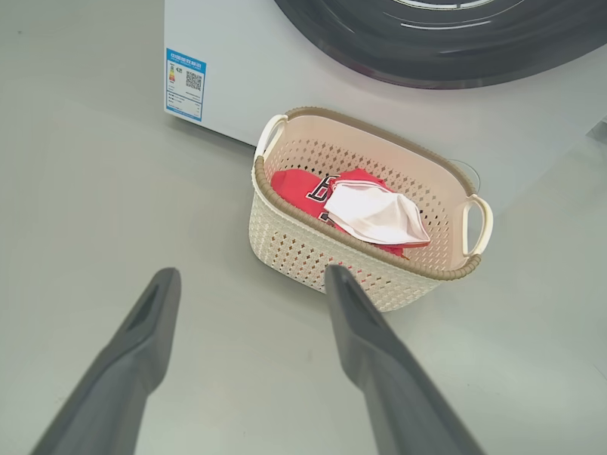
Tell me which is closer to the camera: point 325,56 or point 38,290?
point 38,290

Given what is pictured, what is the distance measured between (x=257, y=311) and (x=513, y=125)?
0.40 metres

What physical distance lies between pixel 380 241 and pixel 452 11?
0.26m

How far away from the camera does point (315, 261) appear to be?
43.5 centimetres

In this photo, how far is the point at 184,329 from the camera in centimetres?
41.1

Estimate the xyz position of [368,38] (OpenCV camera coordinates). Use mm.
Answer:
(72, -210, 427)

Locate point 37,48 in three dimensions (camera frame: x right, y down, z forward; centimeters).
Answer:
(-49.5, -33.9, 62.8)

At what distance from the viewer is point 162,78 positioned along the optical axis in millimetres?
685

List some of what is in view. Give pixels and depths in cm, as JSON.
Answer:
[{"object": "washer", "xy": [232, 47], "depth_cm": 49.4}, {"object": "basket", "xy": [292, 250], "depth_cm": 43.3}]

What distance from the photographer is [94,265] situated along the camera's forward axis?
41.6 centimetres

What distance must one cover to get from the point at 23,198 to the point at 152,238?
17.8 cm

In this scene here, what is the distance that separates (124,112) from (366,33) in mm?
408

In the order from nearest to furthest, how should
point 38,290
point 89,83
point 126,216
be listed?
point 38,290
point 126,216
point 89,83

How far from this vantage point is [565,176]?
0.94m

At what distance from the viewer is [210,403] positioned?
1.223ft

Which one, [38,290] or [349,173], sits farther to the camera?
[349,173]

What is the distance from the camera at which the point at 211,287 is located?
1.497ft

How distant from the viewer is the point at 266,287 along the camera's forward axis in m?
0.48
